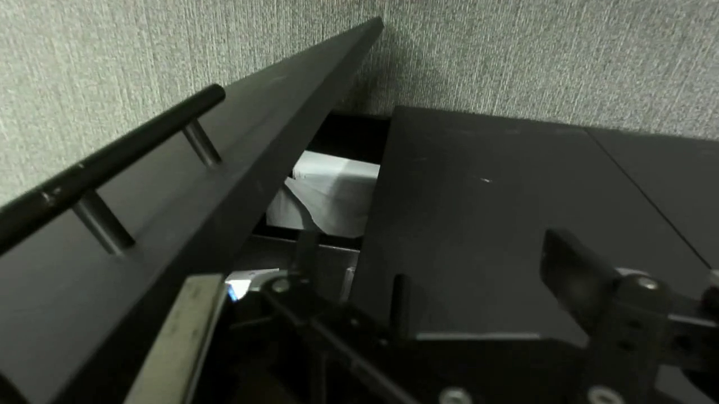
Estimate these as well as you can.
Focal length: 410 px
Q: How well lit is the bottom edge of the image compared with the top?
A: Much darker than the top
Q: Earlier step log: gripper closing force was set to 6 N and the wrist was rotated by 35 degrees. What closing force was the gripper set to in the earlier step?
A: The gripper's closing force was set to 6 N.
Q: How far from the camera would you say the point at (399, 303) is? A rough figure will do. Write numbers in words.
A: Twenty-eight centimetres.
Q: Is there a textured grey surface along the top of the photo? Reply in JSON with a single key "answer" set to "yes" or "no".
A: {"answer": "yes"}
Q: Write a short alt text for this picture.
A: A dark door with a bar handle stands ajar beside a gap with something white inside, seen past a gripper.
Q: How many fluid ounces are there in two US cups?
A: 16 fluid ounces
